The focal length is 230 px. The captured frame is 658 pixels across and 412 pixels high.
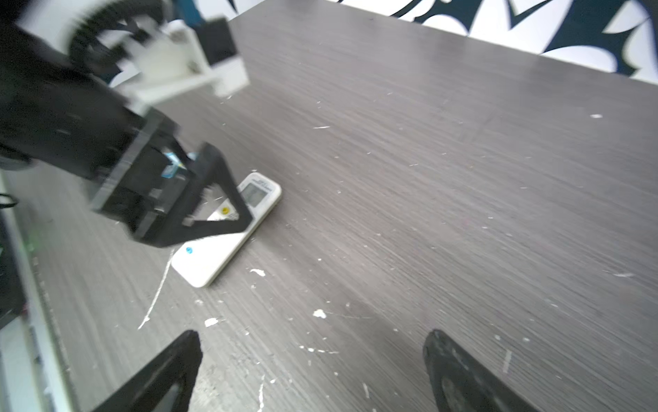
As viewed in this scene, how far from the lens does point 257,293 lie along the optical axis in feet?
0.757

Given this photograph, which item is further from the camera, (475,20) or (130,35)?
(475,20)

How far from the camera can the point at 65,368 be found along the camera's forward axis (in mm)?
205

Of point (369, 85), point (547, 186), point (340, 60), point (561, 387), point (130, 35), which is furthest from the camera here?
point (340, 60)

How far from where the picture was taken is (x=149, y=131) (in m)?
0.130

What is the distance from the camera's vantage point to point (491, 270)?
0.233 metres

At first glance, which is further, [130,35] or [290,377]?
[290,377]

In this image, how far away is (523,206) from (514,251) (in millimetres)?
55

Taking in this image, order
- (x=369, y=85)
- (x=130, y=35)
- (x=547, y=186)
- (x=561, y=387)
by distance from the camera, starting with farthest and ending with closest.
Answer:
(x=369, y=85) > (x=547, y=186) > (x=561, y=387) > (x=130, y=35)

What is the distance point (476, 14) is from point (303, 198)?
0.466 m

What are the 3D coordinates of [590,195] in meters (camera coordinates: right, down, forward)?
(0.277, -0.011, 0.269)

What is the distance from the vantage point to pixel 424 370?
19.4 centimetres

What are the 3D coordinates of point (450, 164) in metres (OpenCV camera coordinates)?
(0.148, -0.048, 0.300)

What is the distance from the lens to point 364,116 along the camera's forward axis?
35.4 cm

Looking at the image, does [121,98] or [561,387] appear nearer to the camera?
[121,98]

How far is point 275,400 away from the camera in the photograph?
187mm

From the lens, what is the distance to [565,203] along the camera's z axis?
266mm

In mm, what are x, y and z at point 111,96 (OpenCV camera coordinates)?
(-135, -63, 137)

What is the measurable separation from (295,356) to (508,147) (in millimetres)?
333

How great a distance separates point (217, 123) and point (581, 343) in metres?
0.476

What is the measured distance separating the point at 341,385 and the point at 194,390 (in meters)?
0.125

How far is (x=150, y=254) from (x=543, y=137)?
19.60 inches

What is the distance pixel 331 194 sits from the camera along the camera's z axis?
0.940ft
